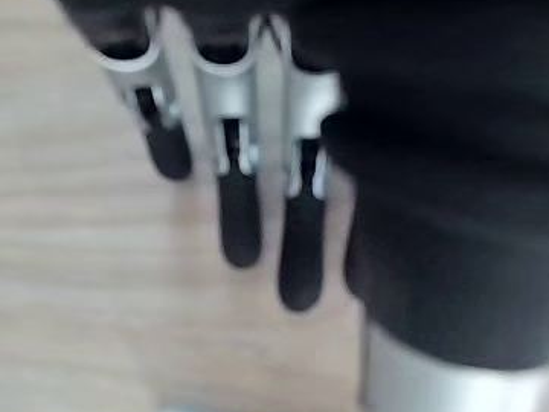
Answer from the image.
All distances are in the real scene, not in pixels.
The distance from the spot at pixel column 430, row 392 to the spot at pixel column 433, row 373 is four millimetres.
Seen from the camera, the spot at pixel column 433, row 373 lies at a depth of seventy millimetres.
The spot at pixel column 404, row 386 sits seventy-five millimetres from the camera.
The spot at pixel column 397, row 394 appears at a camera distance of seventy-seven millimetres.
